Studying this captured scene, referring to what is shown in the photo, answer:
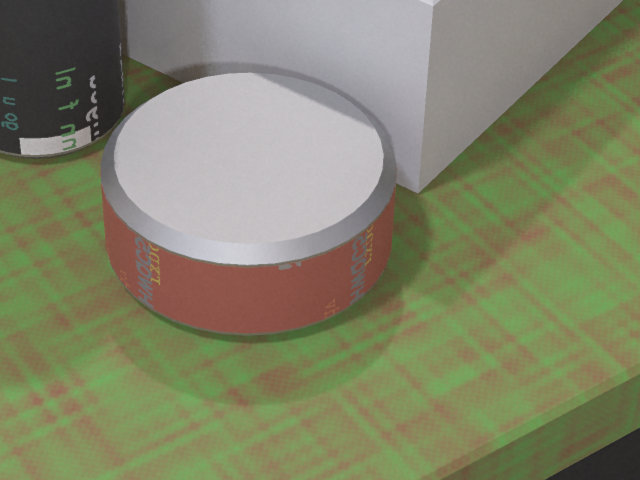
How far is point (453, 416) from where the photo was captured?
479mm

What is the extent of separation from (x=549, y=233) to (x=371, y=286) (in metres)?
0.06

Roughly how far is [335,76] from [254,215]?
0.07m

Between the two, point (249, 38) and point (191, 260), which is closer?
point (191, 260)

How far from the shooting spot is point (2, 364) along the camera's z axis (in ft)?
1.61

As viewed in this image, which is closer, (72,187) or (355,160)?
(355,160)

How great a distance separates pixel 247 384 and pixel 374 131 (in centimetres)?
8.5

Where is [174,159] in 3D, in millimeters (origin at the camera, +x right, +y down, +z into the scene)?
(-41, -23, 503)

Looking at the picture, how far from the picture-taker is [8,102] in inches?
21.13

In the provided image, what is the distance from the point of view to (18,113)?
1.768ft

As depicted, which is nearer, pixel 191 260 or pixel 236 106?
pixel 191 260

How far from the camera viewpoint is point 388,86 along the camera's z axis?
1.735 feet

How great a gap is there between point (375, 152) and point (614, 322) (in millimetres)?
84

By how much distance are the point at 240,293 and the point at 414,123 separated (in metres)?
0.09

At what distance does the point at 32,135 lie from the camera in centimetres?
54.4

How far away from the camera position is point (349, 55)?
53.2 centimetres

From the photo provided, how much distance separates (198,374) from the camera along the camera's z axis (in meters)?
0.49

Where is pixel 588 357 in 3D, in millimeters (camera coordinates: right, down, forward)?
(75, 33, 497)

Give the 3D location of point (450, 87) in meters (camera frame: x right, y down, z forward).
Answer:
(0.039, -0.046, 0.534)

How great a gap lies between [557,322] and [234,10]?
14.1 cm

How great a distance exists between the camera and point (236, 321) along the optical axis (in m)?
0.49
